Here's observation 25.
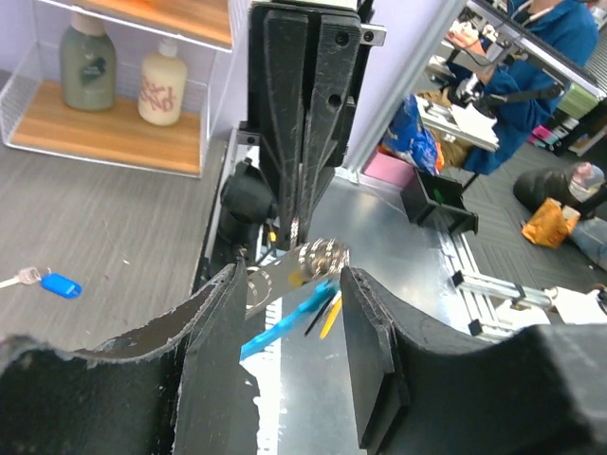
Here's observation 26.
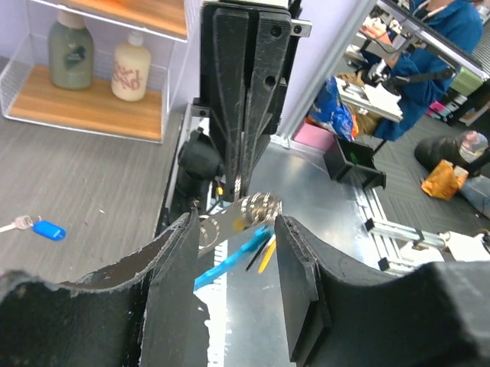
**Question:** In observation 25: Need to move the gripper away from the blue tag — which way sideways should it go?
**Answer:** right

